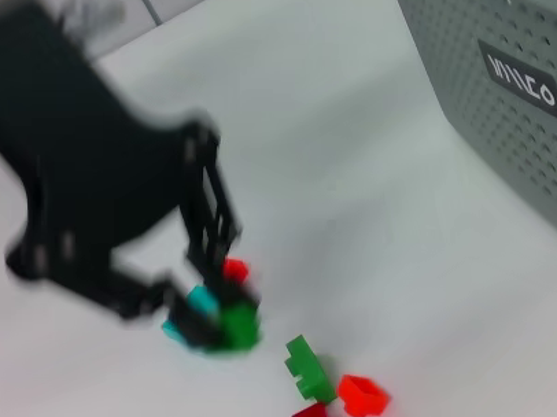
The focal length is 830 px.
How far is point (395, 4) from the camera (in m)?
0.642
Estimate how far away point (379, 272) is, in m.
0.423
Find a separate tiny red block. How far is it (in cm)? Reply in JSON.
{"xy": [364, 399], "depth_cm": 35.1}
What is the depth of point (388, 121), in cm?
52.4
